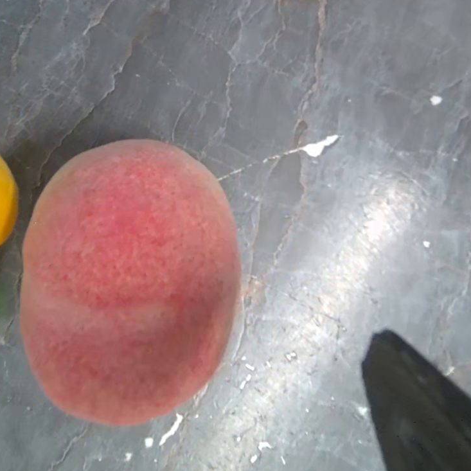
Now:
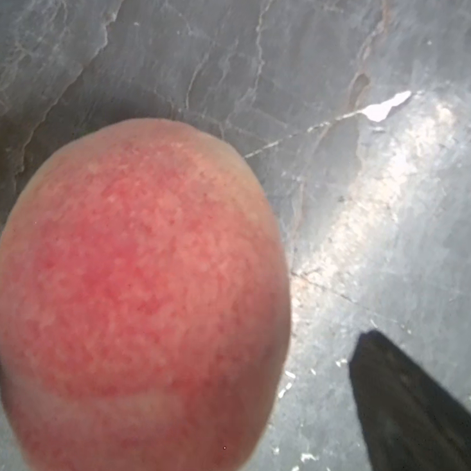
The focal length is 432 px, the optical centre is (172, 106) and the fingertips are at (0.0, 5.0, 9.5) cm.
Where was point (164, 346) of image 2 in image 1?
[168, 268]
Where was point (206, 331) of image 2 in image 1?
[193, 263]
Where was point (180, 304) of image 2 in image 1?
[179, 242]
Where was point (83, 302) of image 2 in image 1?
[115, 236]
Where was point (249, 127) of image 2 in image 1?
[220, 157]
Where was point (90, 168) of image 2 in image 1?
[113, 159]
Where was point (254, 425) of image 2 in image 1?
[218, 343]
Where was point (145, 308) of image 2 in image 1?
[156, 242]
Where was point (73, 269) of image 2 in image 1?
[108, 216]
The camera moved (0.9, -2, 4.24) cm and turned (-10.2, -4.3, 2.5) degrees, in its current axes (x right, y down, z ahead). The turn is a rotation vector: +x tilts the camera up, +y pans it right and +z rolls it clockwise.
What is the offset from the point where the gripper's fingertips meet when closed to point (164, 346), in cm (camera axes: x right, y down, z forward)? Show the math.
Same point in image 1: (168, 268)
Lens distortion: small
Without the rotation = (168, 268) rotated by (10.2, 4.3, -2.5) degrees = (205, 185)
Disparity in y = 185 - 346 = -161 px
Pixels from centre = 185 - 106 = 79 px
Depth = (focal length * move down - pixels from centre * move ahead) / disparity = (432 * (-2) - 79 * 4.24) / (-161) = (-864 - 334.96) / (-161) = -1198.96 / (-161) = 7.4 cm
Right of the camera ≈ -0.1 cm
Down from the camera ≈ 3.9 cm
Offset = (right, down, depth) - fingertips = (-0.1, 3.9, 7.4) - (0.0, 5.0, 9.5) = (-0.1, -1.1, -2.1) cm
Between the fingers? no
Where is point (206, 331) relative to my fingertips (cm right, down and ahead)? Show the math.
Same point in image 1: (193, 263)
Lens distortion: small
Without the rotation = (193, 263) rotated by (10.2, 4.3, -2.5) degrees = (229, 179)
Disparity in y = 179 - 331 = -152 px
Pixels from centre = 179 - 106 = 73 px
Depth = (focal length * move down - pixels from centre * move ahead) / disparity = (432 * (-2) - 73 * 4.24) / (-152) = (-864 - 309.52) / (-152) = -1173.52 / (-152) = 7.7 cm
Right of the camera ≈ 0.6 cm
Down from the camera ≈ 3.8 cm
Offset = (right, down, depth) - fingertips = (0.6, 3.8, 7.7) - (0.0, 5.0, 9.5) = (0.6, -1.2, -1.8) cm
Between the fingers? no
